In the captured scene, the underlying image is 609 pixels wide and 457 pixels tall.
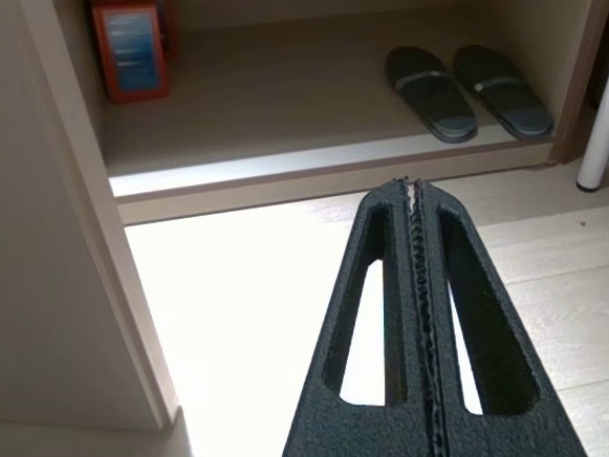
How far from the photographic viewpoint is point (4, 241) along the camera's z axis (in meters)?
0.643

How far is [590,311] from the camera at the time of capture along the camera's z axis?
99.1 cm

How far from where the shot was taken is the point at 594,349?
0.945 metres

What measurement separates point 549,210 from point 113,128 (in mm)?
789

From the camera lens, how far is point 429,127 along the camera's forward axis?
1200 millimetres

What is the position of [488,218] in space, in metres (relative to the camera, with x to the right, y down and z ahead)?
(0.312, -0.016, 1.125)

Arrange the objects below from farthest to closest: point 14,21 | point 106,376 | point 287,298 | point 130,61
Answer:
point 130,61, point 287,298, point 106,376, point 14,21

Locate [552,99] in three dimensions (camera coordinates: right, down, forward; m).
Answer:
(0.442, -0.230, 1.177)

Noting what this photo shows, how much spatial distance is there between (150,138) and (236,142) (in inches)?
6.10

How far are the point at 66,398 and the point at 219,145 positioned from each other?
0.531 m

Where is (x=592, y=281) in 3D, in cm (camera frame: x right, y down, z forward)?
(45.2, 8.4, 102.8)

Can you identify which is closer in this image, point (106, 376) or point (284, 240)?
point (106, 376)

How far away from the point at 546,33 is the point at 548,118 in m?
0.149

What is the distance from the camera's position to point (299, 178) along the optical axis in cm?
115.9

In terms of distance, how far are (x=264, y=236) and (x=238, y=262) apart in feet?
0.224

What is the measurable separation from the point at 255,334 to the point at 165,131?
445 mm

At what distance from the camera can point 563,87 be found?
113.0cm

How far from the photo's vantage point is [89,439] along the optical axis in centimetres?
88.1

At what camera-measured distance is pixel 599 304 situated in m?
0.999

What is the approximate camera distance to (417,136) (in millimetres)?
1191

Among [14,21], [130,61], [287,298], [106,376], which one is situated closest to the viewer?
[14,21]

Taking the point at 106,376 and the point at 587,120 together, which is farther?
the point at 587,120

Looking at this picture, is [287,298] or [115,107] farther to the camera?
[115,107]
